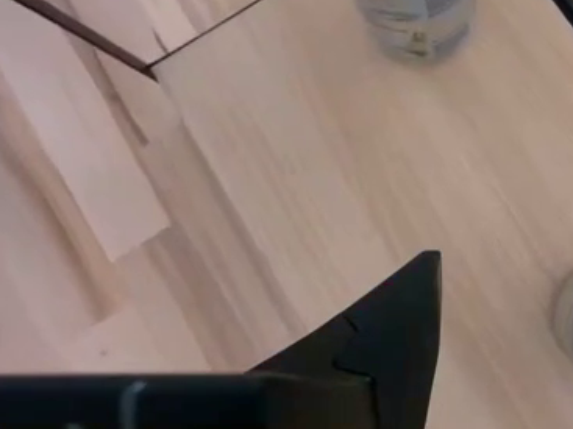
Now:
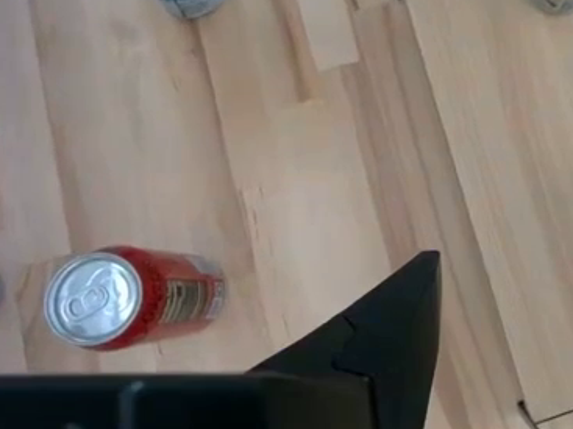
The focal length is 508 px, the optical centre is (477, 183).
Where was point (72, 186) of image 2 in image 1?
out of view
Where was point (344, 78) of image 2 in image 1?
[155, 259]
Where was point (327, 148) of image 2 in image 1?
hidden
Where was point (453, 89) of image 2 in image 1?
[301, 249]
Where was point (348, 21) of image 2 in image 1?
[137, 165]
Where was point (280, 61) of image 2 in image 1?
[51, 264]
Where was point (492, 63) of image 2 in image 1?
[352, 181]
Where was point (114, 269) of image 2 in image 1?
out of view
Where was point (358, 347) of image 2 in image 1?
on the gripper
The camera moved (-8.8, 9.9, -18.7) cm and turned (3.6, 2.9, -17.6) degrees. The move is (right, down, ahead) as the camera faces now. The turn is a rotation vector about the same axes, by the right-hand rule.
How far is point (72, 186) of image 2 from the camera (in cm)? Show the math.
Same point in image 1: out of view, so can't triangulate
Depth ≈ 43.0 cm
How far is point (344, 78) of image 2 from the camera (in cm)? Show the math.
Same point in image 1: (155, 259)
Lens distortion: small
Corrected for the turn = (155, 259) rotated by (-3.6, -2.9, 17.6) degrees = (103, 185)
Parallax in x = 103 - 344 = -241 px
Pixels from centre = 103 - 477 = -374 px
Depth = (focal length × move right - pixels from centre × move ahead) / parallax = (508 × (-8.8) - (-374) × (-18.7)) / (-241) = (-4470.4 - 6993.8) / (-241) = -11464.2 / (-241) = 47.6 cm
